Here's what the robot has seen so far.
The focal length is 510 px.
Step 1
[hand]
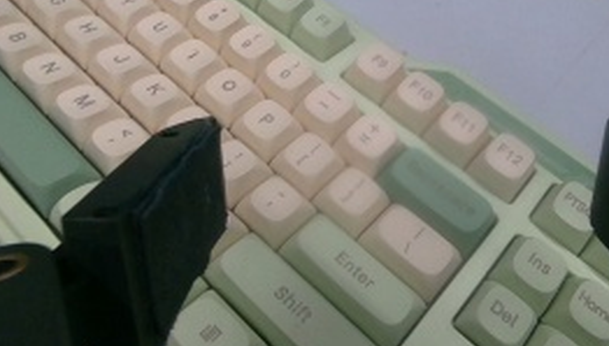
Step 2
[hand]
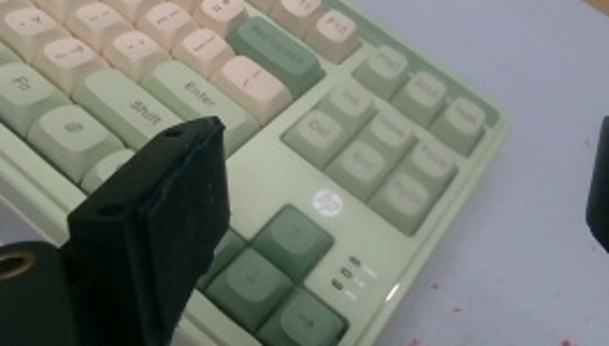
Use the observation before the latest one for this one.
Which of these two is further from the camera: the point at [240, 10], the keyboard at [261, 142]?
The point at [240, 10] lies farther out.
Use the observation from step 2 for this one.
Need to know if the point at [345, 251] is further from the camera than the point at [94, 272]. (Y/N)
Y
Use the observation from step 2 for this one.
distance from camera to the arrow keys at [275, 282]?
Roughly 147 mm.
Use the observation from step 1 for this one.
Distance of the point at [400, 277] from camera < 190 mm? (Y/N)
Y
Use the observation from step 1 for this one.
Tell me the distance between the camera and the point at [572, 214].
Roughly 151 mm.
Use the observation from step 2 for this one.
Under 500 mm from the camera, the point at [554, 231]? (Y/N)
Y
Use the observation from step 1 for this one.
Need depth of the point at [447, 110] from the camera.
It's about 169 mm away.
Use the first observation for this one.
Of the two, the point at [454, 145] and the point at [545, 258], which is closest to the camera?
The point at [545, 258] is closer.
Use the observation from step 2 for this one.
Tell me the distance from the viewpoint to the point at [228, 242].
It's roughly 153 mm from the lens.
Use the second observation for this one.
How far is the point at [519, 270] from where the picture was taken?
Depth: 205 mm.
